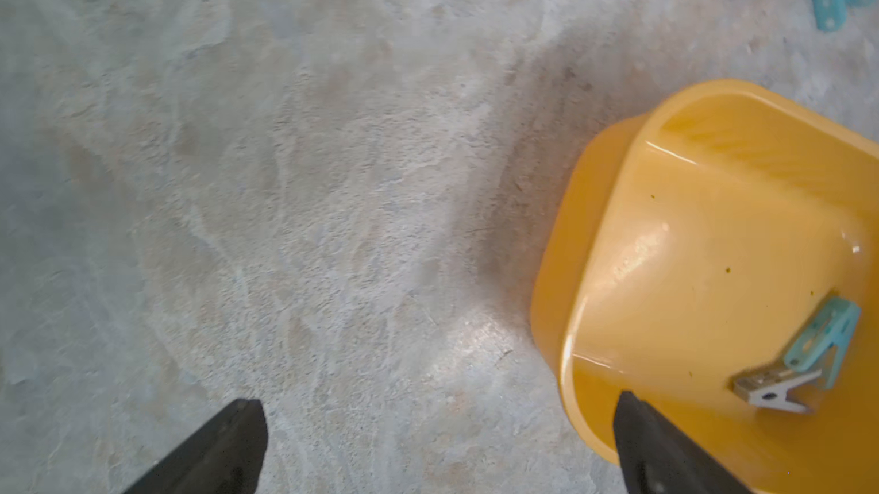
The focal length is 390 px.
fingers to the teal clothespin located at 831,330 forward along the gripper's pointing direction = 11.5 cm.
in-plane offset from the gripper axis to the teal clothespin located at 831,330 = Right 24.1 cm, down 9.0 cm.
